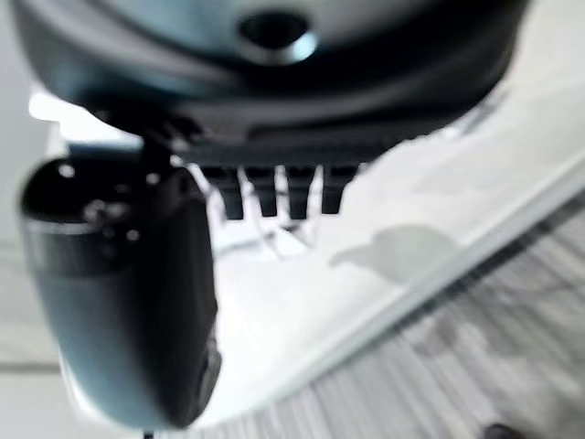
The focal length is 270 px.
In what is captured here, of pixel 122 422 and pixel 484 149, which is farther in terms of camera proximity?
pixel 484 149

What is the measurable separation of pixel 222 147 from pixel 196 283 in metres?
0.040

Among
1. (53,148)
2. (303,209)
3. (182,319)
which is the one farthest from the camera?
(53,148)

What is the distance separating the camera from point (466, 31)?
0.045 meters

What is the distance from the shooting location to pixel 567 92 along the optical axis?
0.234 metres

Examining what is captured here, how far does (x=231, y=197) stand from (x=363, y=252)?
28.4 centimetres

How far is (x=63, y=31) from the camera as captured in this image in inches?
1.72

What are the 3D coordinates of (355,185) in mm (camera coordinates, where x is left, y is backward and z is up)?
(-87, -378, 60)

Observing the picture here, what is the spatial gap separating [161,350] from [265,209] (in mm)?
82

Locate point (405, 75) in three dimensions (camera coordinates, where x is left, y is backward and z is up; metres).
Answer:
(-0.020, -0.050, 0.028)

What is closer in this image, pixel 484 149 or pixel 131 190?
pixel 131 190

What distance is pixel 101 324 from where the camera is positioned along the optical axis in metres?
0.064

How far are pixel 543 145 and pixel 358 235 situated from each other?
0.671 feet

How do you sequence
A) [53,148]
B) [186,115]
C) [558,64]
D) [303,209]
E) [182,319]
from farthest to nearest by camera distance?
[53,148] → [558,64] → [303,209] → [182,319] → [186,115]

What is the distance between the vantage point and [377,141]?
0.066m

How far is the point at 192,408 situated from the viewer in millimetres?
91

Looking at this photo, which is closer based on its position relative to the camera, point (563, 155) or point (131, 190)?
point (131, 190)

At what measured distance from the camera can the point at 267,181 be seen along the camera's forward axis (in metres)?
0.118

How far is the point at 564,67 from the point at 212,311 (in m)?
0.338

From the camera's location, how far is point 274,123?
0.188ft

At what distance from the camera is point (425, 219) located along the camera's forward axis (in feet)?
1.072

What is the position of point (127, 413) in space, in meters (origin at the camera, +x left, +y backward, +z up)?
(0.048, -0.080, -0.054)
